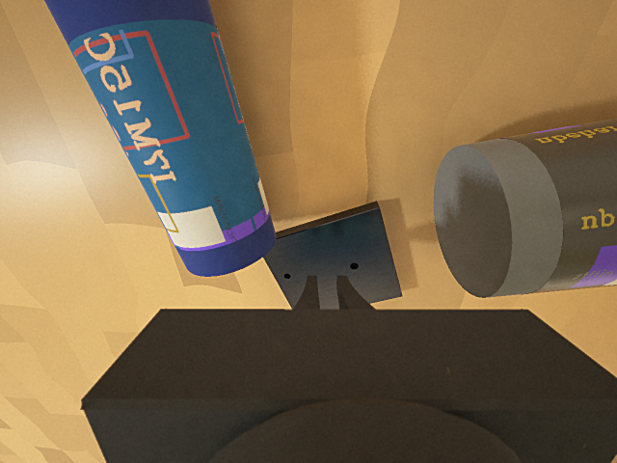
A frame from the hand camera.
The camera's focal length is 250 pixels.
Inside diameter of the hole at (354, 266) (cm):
0.6 cm
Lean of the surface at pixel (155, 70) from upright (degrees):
65 deg
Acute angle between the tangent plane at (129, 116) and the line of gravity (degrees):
81 deg
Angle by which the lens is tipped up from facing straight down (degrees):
30 deg
